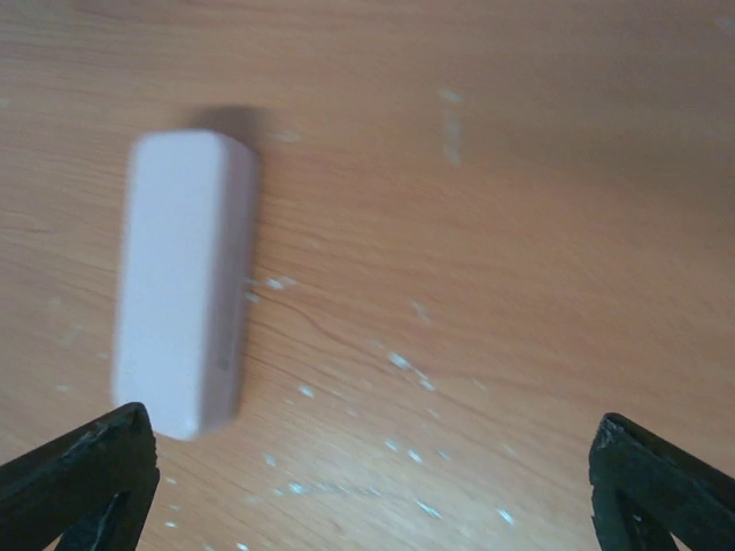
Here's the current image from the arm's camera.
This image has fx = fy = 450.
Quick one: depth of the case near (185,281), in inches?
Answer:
9.2
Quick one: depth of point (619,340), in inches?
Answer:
6.8
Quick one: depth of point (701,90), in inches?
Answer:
6.4
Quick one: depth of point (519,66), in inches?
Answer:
7.5
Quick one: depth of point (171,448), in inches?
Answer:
10.8
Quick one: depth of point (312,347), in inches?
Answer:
9.1
